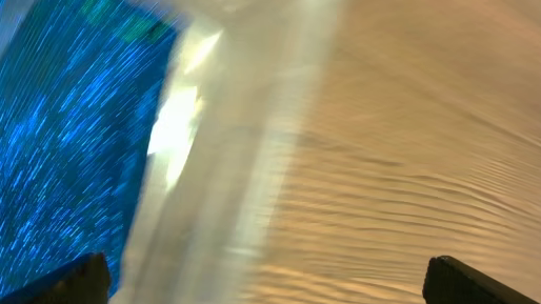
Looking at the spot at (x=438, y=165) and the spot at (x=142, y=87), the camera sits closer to the spot at (x=142, y=87).
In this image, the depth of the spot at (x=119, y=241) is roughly 24 cm.
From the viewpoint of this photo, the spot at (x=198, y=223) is 27 cm away.
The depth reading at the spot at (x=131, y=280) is 25 cm.
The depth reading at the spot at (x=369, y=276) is 33 cm.
